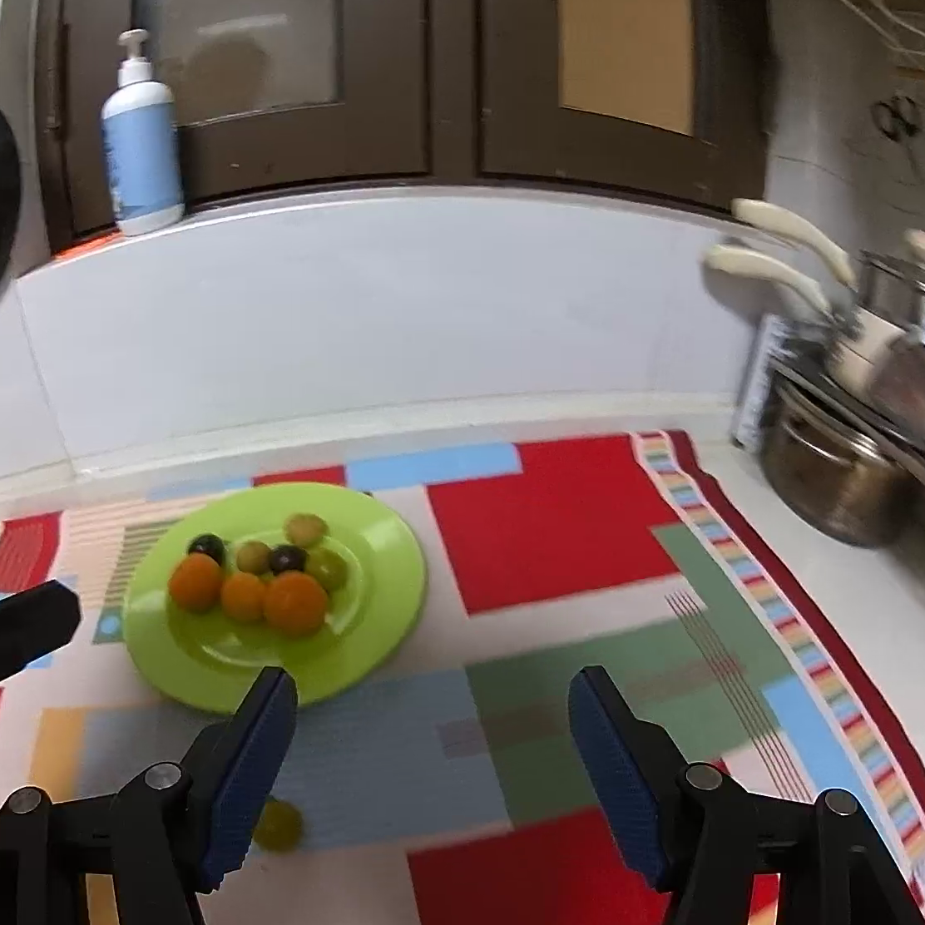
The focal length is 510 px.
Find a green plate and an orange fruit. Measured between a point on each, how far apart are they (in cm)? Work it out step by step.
Green plate: pixel (205, 660), depth ≈ 29.9 cm
Orange fruit: pixel (293, 603), depth ≈ 30.1 cm
Offset in the image plane ≈ 7.2 cm
Depth offset = 30.1 - 29.9 = 0.2 cm
Distance = sqrt(offset in the image plane^2 + depth offset^2) = sqrt(7.2^2 + 0.2^2) = 7.2 cm
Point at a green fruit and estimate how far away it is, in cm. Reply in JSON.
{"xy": [325, 566], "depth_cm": 34.2}
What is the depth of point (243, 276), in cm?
34.4
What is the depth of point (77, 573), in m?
0.369
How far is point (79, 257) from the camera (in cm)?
29.3
